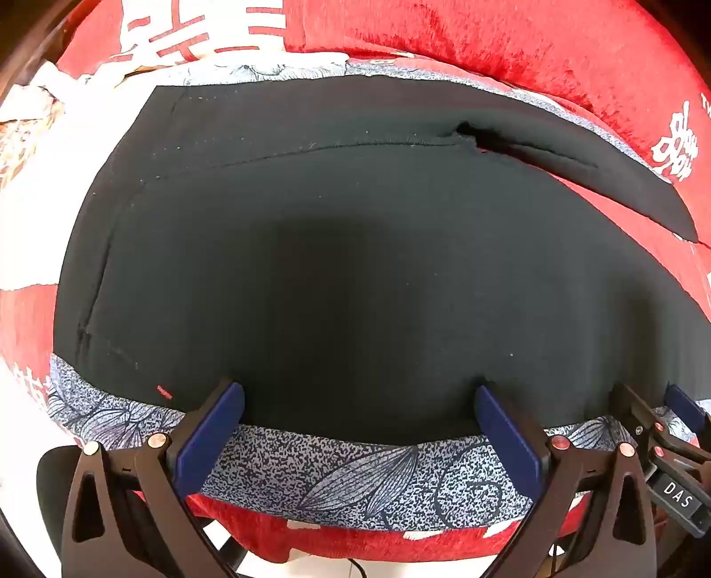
the spot at pixel (592, 336) or the spot at pixel (477, 158) farther away	the spot at pixel (477, 158)
the spot at pixel (473, 355) camera depth	181 millimetres
the spot at pixel (442, 325) distance to camera	186 millimetres
depth of the spot at pixel (481, 357)	180 millimetres
the spot at pixel (418, 357) camera depth	181 millimetres
distance between the spot at pixel (592, 336) and the spot at pixel (418, 357)	170 millimetres
viewer distance to the spot at pixel (446, 331)	185 millimetres
